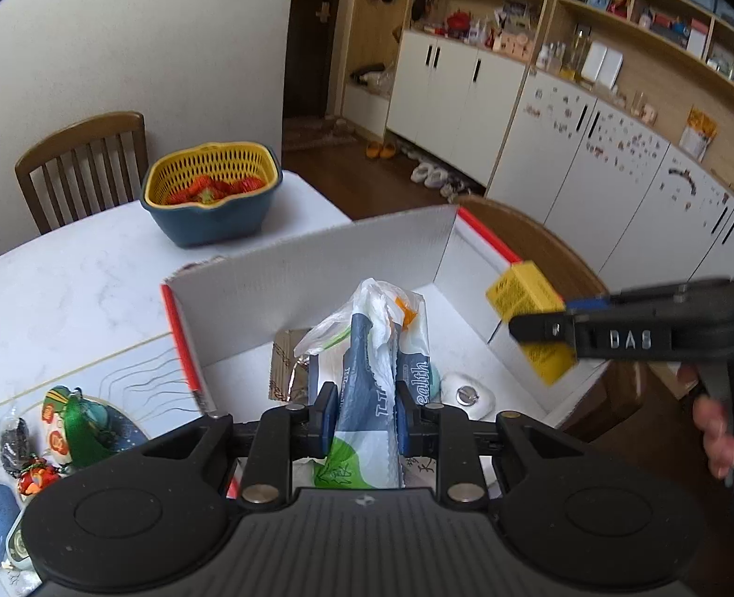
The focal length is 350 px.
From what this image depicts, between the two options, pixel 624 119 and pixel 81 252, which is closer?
pixel 81 252

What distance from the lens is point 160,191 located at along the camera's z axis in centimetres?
40.7

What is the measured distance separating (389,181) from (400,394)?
2.282m

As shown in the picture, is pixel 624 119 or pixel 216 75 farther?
pixel 624 119

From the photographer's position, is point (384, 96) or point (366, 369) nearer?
point (366, 369)

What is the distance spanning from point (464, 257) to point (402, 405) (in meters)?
0.270

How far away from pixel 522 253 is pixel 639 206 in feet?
4.208

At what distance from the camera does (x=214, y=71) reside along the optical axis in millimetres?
911

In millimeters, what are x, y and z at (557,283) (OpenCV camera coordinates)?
(295, -24, 489)

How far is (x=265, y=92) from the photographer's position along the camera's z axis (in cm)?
108.2

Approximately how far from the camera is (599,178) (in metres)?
1.356

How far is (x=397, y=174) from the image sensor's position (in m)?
2.331

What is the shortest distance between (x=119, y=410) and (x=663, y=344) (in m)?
0.377

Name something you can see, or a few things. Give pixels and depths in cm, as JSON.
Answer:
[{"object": "blue bowl", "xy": [214, 223], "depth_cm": 37.1}, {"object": "yellow box", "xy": [527, 290], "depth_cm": 19.5}]

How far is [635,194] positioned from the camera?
1222 mm

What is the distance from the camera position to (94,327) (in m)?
0.299

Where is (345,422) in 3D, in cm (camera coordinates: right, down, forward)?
(-0.7, 4.2, 11.4)

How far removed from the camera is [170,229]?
0.363 m
